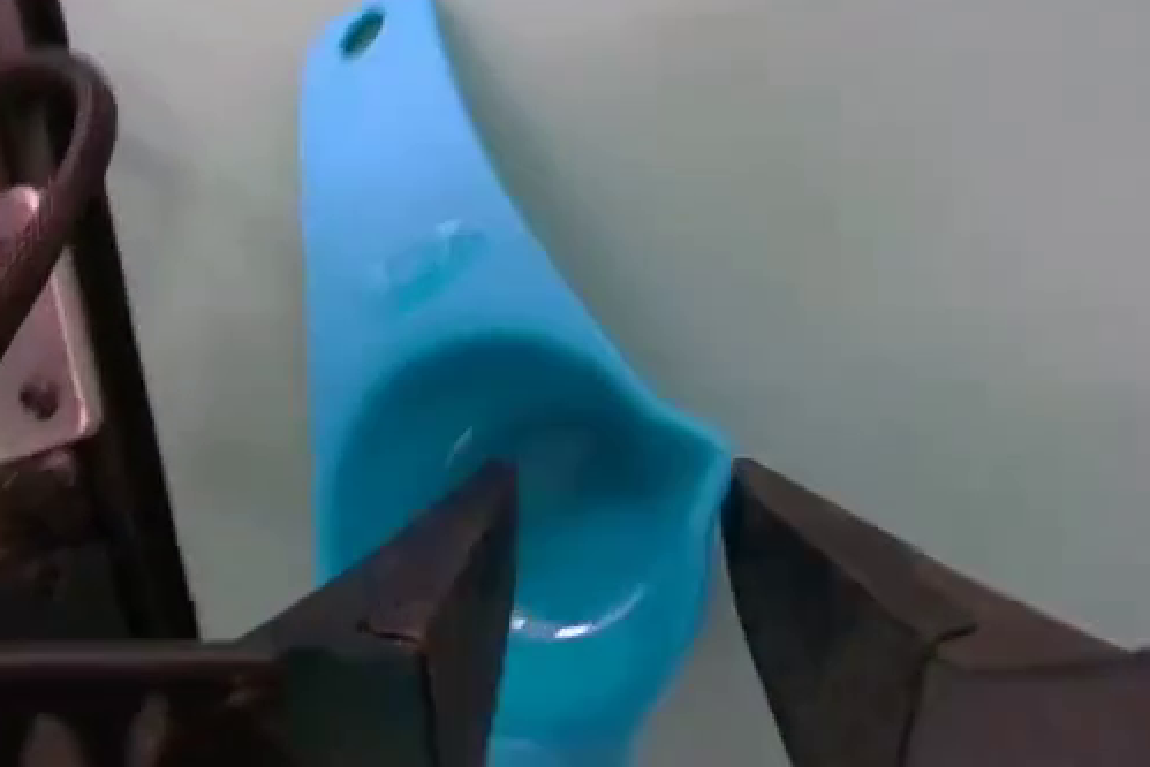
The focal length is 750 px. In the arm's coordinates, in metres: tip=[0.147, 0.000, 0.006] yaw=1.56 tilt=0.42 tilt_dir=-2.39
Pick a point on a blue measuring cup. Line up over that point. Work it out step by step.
Blue measuring cup: pixel (478, 399)
Where the gripper would land: (630, 480)
Error right in the picture: about -0.025 m
Error up in the picture: about 0.012 m
Picture right, in the arm's axes = (cos(yaw), sin(yaw)) = (cos(1.56), sin(1.56)) = (0.011, 1.000)
Picture up, in the arm's axes = (-sin(yaw), cos(yaw)) = (-1.000, 0.011)
Move = error right * picture right + error up * picture up = -0.025 * (0.011, 1.000) + 0.012 * (-1.000, 0.011) = (-0.012, -0.025) m
Goal = tip + move = (0.147, 0.000) + (-0.012, -0.025) = (0.135, -0.025) m
Distance to move = sqrt((-0.012)^2 + (-0.025)^2) = 0.028 m
Lined up before moving (within 0.02 m)? 0.028 >= 0.02, so no
